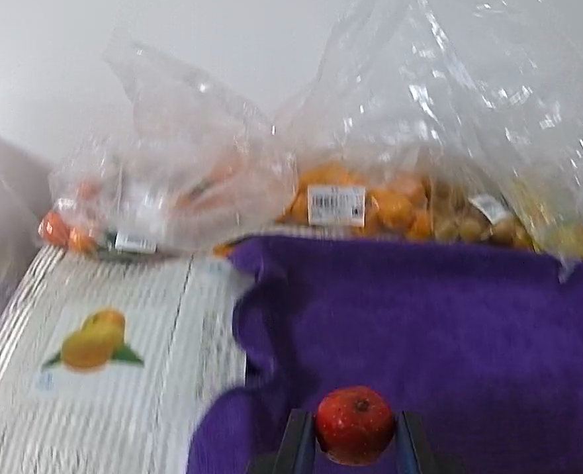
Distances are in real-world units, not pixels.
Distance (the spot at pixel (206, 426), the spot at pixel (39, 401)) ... 148 millimetres
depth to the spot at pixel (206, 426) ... 194 millimetres
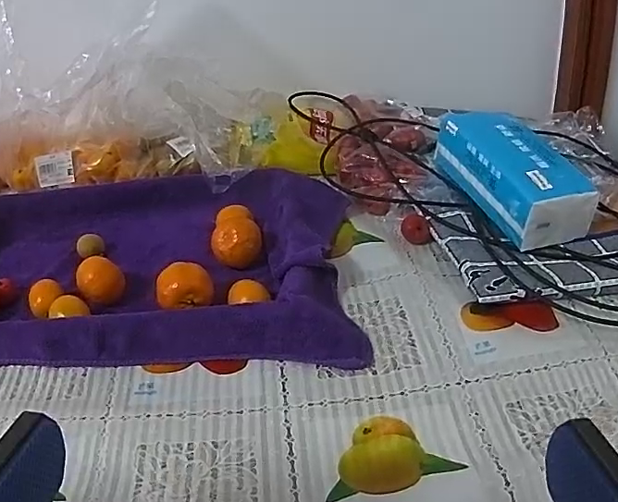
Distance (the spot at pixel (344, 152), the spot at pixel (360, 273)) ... 165 millimetres
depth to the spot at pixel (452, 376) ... 382 millimetres
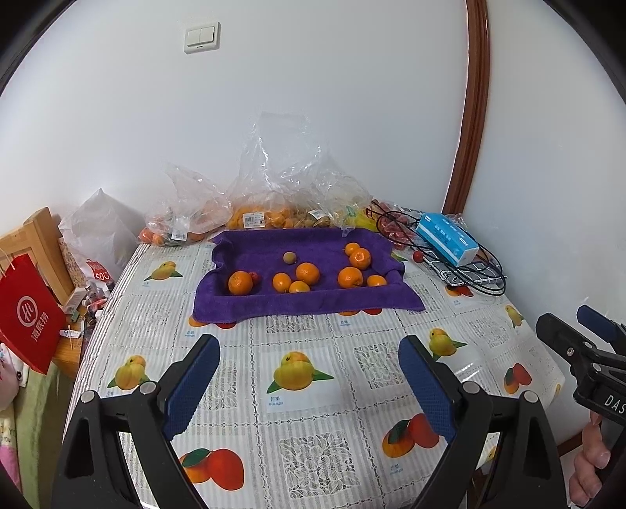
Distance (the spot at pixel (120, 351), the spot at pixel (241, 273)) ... 251 millimetres
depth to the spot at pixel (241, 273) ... 391 millimetres
